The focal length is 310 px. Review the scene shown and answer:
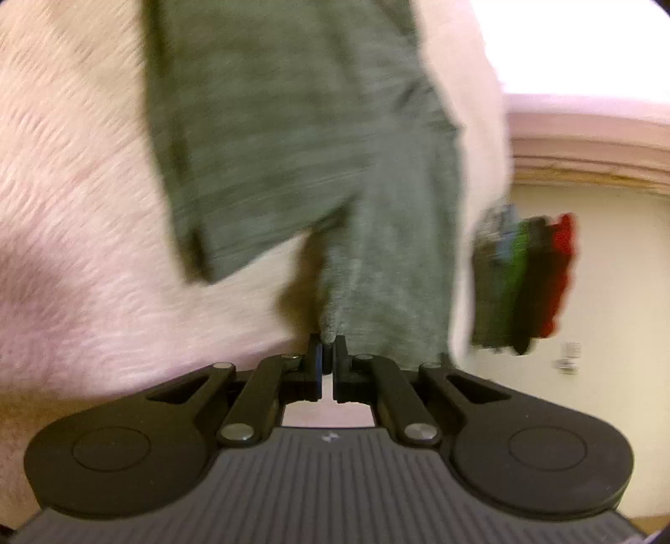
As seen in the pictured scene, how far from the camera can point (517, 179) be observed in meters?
1.909

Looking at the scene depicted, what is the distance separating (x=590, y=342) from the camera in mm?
1229

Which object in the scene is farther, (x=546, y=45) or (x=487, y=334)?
(x=546, y=45)

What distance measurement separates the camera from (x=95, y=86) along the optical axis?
65 mm

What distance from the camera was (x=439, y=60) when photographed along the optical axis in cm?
34.7

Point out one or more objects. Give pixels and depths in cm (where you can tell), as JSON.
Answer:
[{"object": "grey-green garment", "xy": [292, 138]}, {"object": "fluffy pale pink blanket", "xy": [84, 234], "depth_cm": 7.1}]

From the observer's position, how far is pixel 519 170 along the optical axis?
1853mm

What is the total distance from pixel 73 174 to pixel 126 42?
0.050 meters

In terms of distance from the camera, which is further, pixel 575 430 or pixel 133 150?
pixel 133 150

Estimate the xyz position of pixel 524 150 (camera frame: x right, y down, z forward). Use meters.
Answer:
(1.303, -0.783, 1.699)

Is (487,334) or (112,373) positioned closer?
(112,373)

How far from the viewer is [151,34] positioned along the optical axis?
0.240 ft

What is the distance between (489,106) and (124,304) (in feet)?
2.789

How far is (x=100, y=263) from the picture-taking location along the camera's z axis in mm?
76

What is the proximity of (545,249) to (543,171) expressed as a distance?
170.9 centimetres

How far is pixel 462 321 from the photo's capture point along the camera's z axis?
546 mm

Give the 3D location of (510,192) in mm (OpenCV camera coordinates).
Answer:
(1351, -566, 2023)

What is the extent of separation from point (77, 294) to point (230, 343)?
0.065 meters
